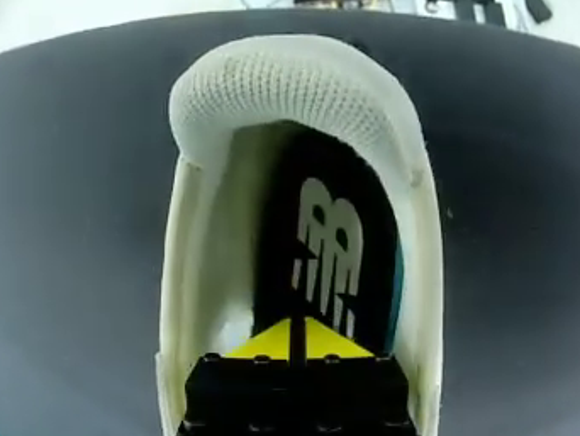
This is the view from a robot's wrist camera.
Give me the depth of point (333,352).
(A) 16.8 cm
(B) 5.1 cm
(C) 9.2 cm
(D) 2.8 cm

(C)

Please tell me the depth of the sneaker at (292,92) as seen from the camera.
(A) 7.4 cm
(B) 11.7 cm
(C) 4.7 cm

(A)

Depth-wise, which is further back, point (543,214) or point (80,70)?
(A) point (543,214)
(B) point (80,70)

(B)

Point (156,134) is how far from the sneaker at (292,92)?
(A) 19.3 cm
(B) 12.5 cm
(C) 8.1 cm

(B)

